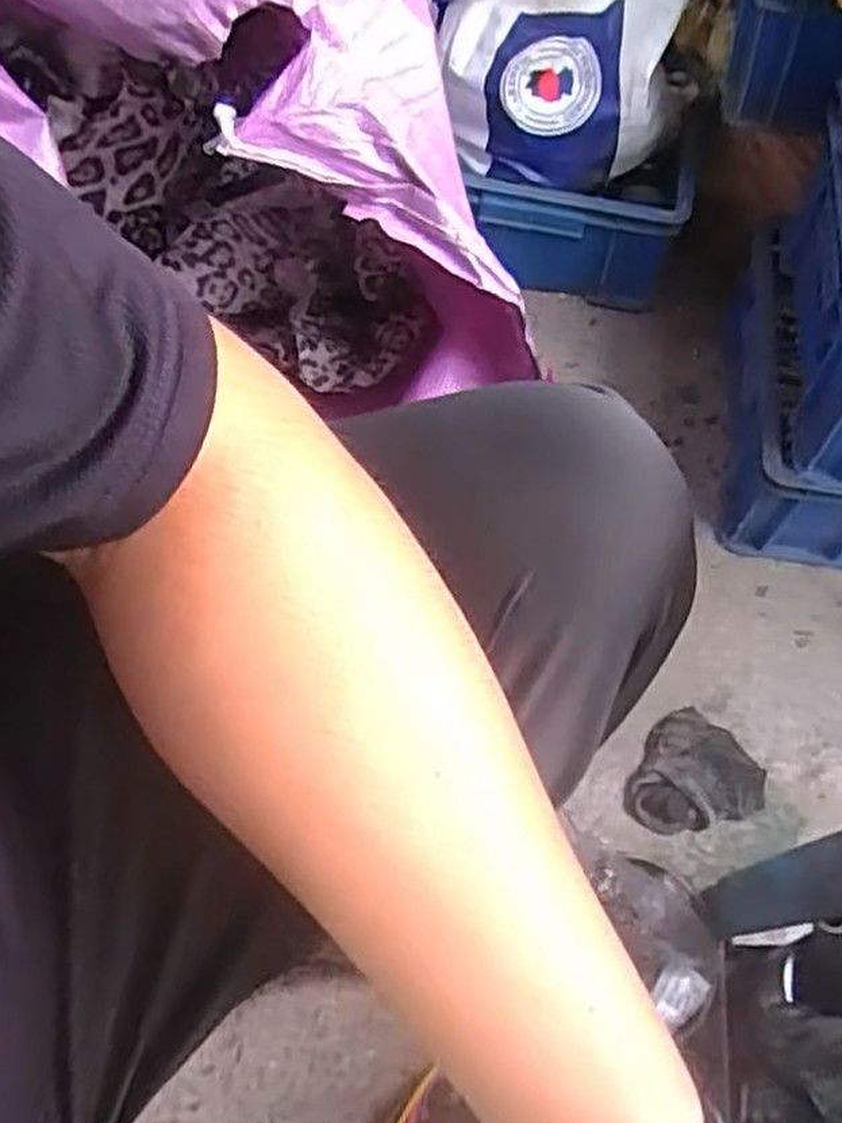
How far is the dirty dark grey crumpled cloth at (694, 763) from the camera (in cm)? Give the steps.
Edge pixels: (626, 779), (767, 779)
Physical span: about 11.3 cm
Span in the image = 767 - 626 = 141 px
Focal length: about 940 px
Depth = focal length * physical span / span in the image = 940 * 11.3 / 141 = 75.3 cm
